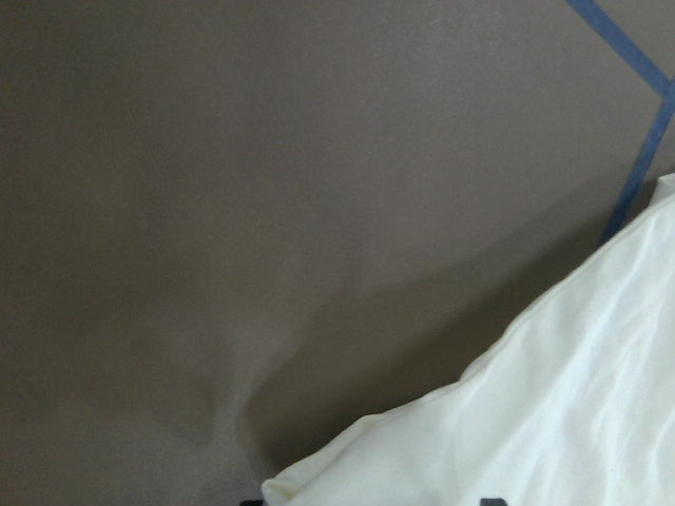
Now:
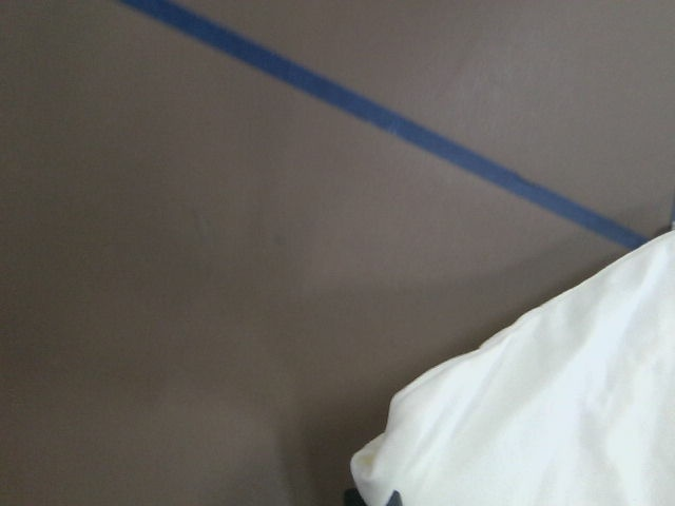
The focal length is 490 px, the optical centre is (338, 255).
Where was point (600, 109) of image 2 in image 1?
out of view
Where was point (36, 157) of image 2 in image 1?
out of view
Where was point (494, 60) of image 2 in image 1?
out of view
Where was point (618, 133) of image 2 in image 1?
out of view
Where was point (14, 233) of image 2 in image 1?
out of view
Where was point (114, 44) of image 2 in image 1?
out of view
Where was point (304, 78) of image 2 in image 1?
out of view
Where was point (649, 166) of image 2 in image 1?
out of view
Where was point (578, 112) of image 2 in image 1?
out of view
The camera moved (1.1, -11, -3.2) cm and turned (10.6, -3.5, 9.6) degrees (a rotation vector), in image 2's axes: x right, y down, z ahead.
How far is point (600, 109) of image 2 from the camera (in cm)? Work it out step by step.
In image 1: out of view, so can't triangulate
Estimated depth ≈ 28.2 cm
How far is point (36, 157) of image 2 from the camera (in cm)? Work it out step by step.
In image 1: out of view, so can't triangulate
Estimated depth ≈ 18.9 cm
